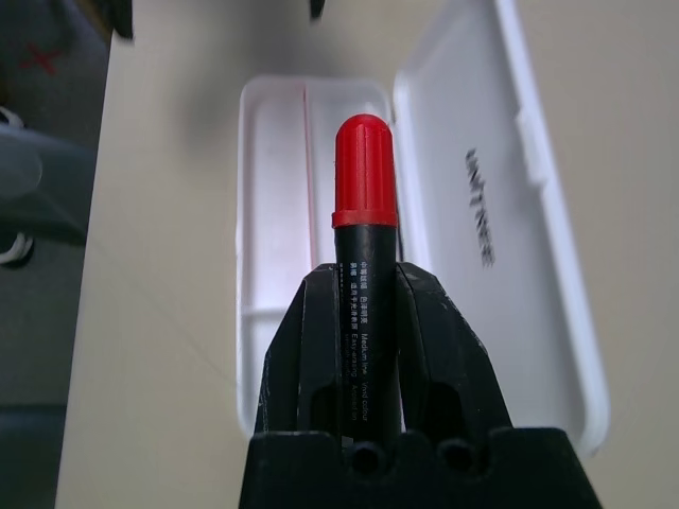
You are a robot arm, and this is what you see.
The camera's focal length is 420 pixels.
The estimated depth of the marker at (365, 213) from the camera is 10.8 centimeters.
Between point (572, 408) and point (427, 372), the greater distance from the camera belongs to point (572, 408).
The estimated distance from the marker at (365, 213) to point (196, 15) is 22.9 centimeters.
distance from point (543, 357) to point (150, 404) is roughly 16.8 centimeters
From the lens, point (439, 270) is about 20.5 centimeters away.
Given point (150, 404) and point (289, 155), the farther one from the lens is point (289, 155).
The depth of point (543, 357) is 14.2 centimeters.
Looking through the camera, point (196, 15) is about 26.3 centimeters away.
